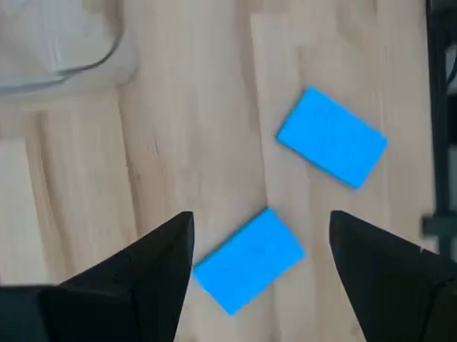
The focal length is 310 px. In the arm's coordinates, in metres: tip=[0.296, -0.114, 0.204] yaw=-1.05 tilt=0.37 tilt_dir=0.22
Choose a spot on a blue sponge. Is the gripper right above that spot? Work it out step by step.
Blue sponge: pixel (260, 252)
Where the gripper would land: (224, 192)
Offset right in the picture ~ 0.037 m
Offset up in the picture ~ -0.060 m
Picture right, in the arm's axes = (cos(yaw), sin(yaw)) = (cos(-1.05), sin(-1.05)) = (0.498, -0.867)
Picture up, in the arm's axes = (-sin(yaw), cos(yaw)) = (0.867, 0.498)
Move = offset right * picture right + offset up * picture up = 0.037 * (0.498, -0.867) + (-0.060) * (0.867, 0.498) = (-0.034, -0.062) m
Target = tip + move = (0.296, -0.114) + (-0.034, -0.062) = (0.262, -0.176) m
Length of the move = sqrt((-0.034)**2 + (-0.062)**2) = 0.071 m
Lined up (within 0.02 m)? 0.071 >= 0.02, so no
